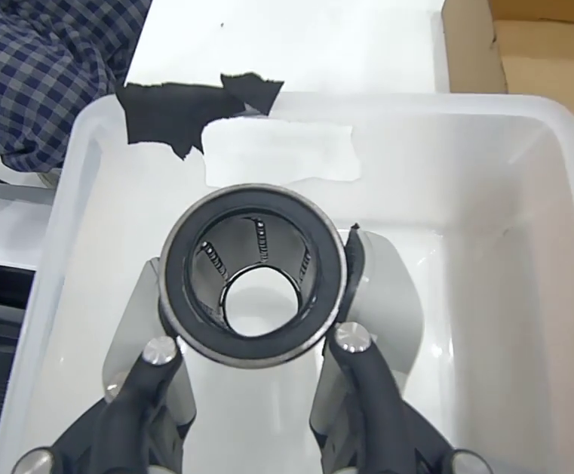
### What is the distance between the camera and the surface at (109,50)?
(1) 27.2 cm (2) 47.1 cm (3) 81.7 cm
2

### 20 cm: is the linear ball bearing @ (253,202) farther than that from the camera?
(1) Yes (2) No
2

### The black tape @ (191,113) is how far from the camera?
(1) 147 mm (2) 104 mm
1

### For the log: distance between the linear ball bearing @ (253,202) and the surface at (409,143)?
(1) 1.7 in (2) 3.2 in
2

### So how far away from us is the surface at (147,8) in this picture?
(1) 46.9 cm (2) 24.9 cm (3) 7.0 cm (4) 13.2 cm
1

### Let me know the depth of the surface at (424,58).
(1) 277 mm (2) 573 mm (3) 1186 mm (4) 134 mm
1

